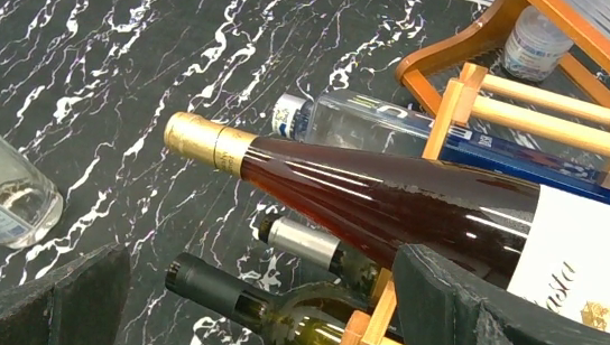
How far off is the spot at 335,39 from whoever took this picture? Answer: approximately 618 millimetres
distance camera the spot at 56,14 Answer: approximately 692 millimetres
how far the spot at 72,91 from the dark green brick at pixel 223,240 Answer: not found
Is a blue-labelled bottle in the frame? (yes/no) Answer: yes
